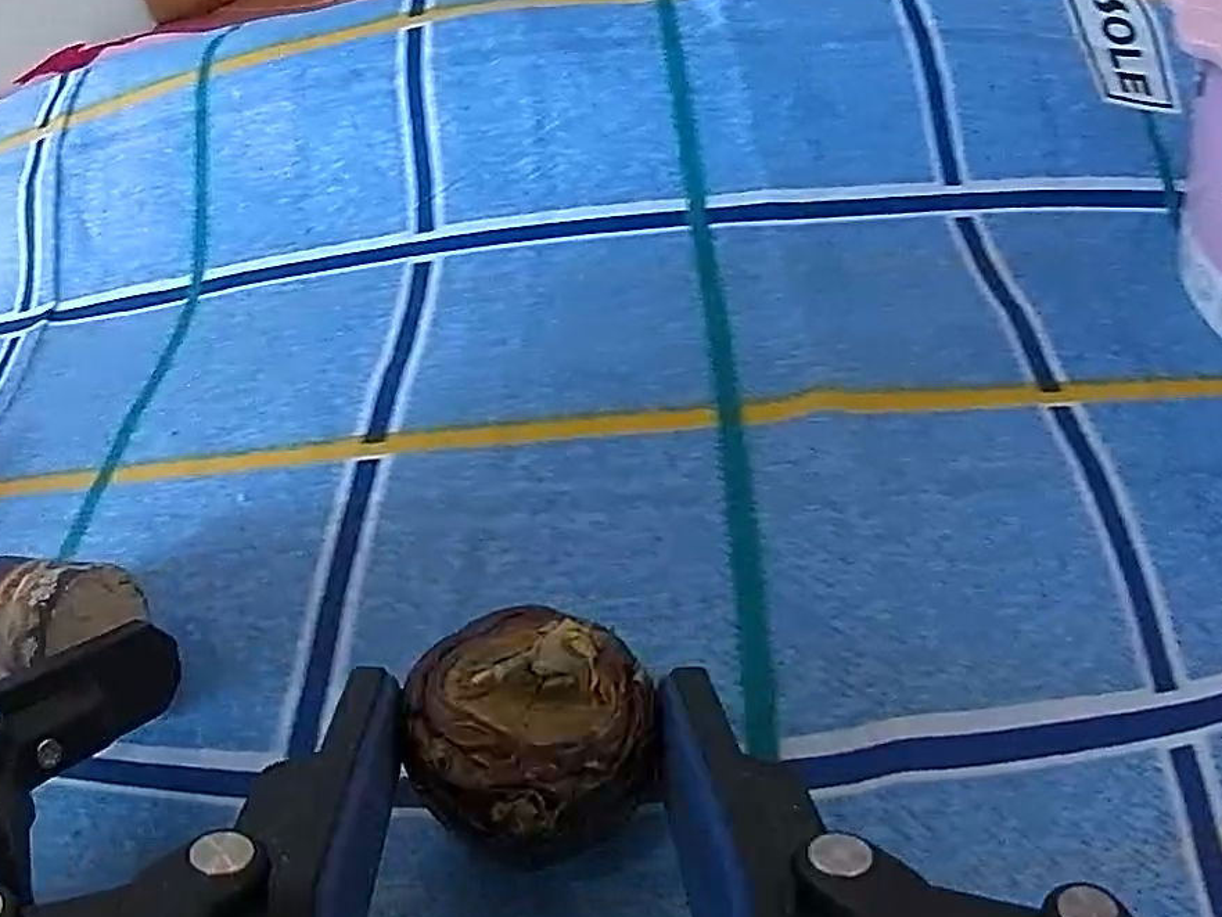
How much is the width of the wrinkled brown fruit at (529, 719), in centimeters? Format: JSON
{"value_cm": 3.5}
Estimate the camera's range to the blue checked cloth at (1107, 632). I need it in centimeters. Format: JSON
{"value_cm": 12.4}
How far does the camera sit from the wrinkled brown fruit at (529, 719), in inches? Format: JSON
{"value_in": 4.3}
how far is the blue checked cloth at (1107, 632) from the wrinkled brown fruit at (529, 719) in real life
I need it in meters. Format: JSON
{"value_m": 0.105}
